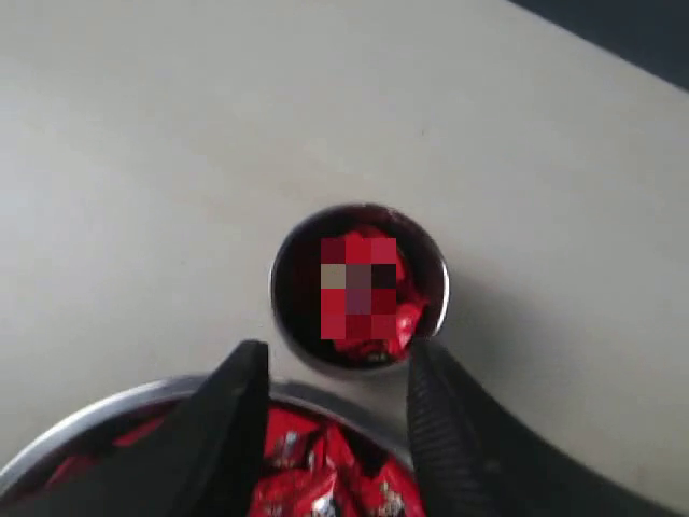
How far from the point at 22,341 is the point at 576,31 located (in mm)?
333

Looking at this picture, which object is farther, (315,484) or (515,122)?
(515,122)

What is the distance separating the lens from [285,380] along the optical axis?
22.0 cm

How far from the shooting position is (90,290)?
261 mm

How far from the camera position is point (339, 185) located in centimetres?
27.8

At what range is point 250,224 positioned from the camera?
271mm

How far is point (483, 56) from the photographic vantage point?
29.9cm

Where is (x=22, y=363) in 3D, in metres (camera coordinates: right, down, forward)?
(-0.151, 0.060, 0.252)

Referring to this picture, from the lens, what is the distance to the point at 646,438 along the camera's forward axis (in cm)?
25.5

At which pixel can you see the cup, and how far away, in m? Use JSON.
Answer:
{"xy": [283, 313], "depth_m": 0.196}

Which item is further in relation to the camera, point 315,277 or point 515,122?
point 515,122

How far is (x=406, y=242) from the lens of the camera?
0.203m

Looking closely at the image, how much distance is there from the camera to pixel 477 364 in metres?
0.259

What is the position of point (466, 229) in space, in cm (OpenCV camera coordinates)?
(6.4, -0.3, 27.4)

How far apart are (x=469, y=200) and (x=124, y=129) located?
0.608 feet

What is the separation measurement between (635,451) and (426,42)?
0.768 feet

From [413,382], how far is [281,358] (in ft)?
0.510

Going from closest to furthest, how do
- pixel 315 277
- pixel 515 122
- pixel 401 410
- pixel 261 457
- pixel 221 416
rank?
pixel 221 416 < pixel 261 457 < pixel 315 277 < pixel 401 410 < pixel 515 122
